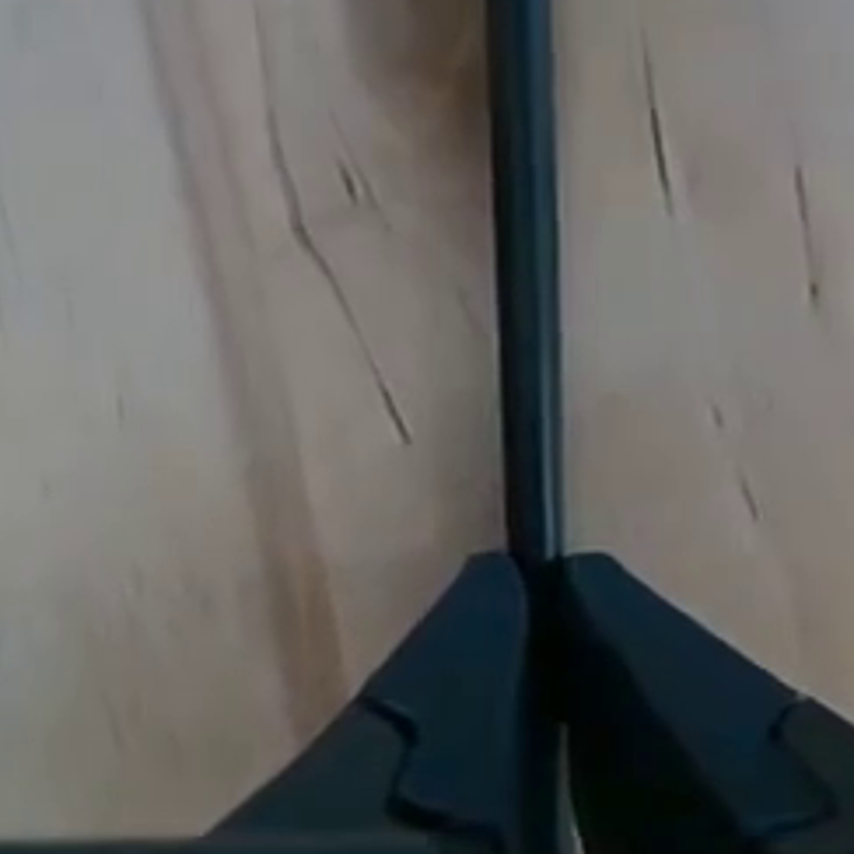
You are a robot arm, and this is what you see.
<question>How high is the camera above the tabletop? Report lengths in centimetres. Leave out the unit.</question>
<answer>10.5</answer>
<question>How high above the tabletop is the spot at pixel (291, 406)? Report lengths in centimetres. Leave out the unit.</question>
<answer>0.0</answer>
